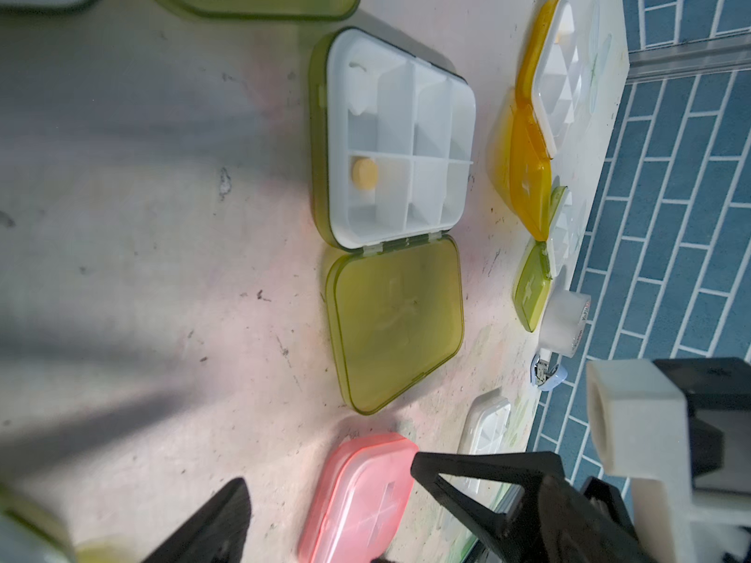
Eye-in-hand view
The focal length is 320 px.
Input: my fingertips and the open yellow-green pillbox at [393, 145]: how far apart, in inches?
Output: 4.6 inches.
